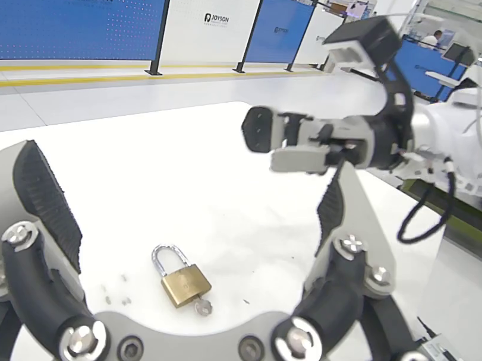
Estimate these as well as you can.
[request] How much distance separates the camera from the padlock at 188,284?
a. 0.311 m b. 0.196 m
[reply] a. 0.311 m
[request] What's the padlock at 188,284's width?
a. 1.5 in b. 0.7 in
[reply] a. 1.5 in
